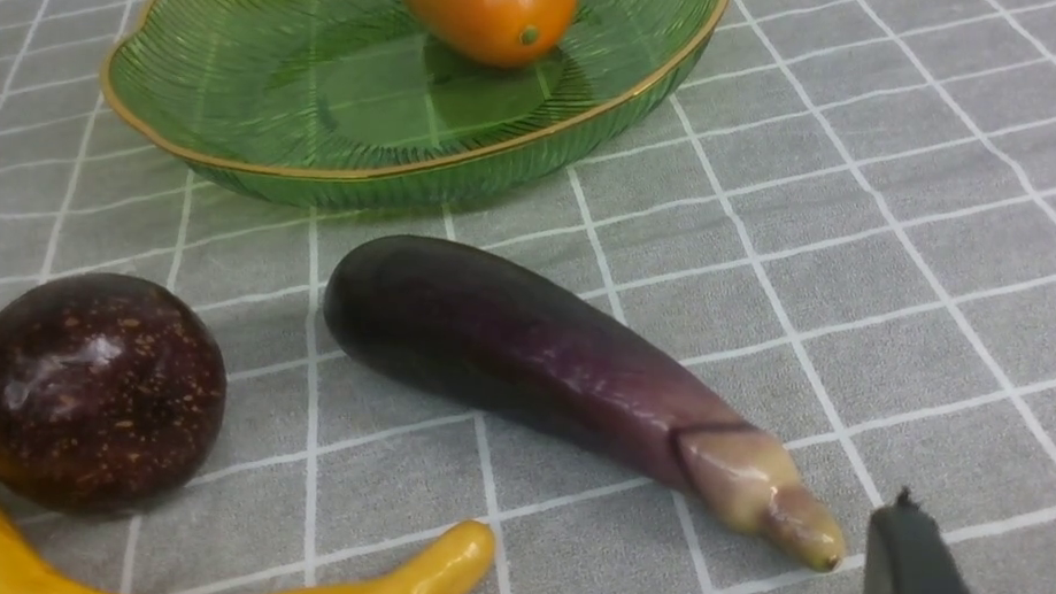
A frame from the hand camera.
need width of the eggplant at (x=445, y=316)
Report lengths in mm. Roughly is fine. 34 millimetres
